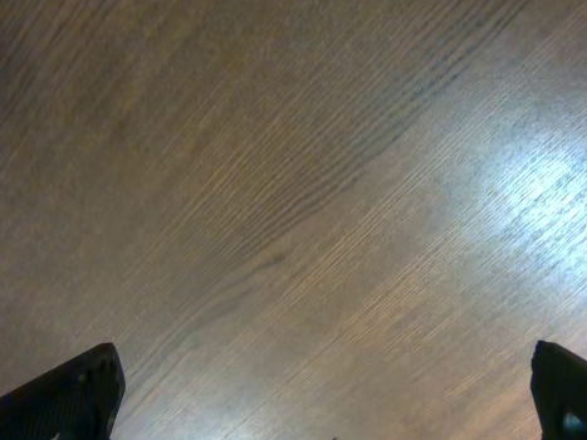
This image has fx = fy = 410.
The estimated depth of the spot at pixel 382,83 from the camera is 9.6 in.
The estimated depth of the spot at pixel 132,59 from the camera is 9.4 in.
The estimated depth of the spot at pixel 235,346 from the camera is 12.1 in.
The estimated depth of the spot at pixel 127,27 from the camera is 9.2 in.
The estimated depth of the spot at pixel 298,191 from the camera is 10.5 in.
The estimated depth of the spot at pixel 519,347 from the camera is 12.1 in.
